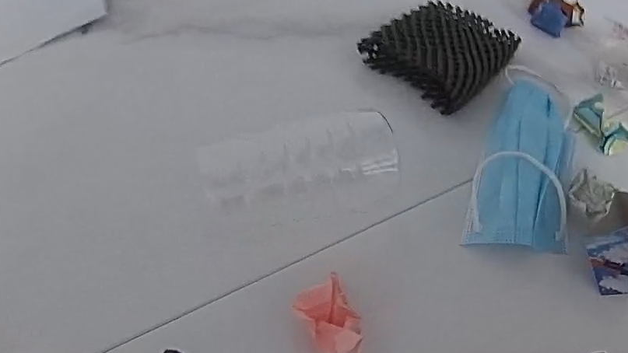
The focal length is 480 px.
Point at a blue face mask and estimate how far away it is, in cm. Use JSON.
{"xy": [522, 170], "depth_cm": 31.2}
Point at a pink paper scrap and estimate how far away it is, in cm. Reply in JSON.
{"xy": [331, 319], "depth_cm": 25.9}
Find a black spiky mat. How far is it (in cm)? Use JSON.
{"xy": [440, 54], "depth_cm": 37.8}
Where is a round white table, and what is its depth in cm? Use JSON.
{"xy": [82, 287], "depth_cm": 27.3}
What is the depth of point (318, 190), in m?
0.33
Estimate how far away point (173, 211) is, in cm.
31.0
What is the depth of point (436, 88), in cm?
36.7
